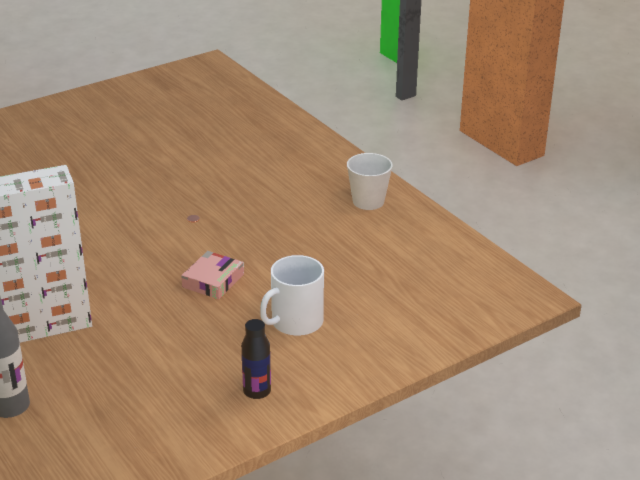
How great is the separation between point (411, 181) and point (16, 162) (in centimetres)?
158.0

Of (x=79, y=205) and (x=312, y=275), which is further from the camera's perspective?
(x=79, y=205)

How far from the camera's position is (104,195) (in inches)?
91.60

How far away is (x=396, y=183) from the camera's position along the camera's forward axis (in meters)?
2.370

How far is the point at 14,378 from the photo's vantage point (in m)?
1.764

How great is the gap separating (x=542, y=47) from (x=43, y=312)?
6.991 ft

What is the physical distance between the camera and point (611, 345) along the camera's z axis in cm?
304.9

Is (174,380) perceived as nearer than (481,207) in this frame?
Yes

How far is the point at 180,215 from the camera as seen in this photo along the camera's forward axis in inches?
89.29

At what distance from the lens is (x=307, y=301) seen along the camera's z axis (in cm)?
193.0

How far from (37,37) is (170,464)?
321.9 cm

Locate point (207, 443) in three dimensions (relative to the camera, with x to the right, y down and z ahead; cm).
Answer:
(-16.7, 30.2, 175.2)

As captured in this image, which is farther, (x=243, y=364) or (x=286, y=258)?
(x=286, y=258)

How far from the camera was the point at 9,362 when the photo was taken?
174.4 centimetres

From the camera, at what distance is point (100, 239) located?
7.213 ft

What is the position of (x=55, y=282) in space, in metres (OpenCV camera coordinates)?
(-0.427, 0.069, 1.908)

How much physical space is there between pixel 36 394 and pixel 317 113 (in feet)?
7.853
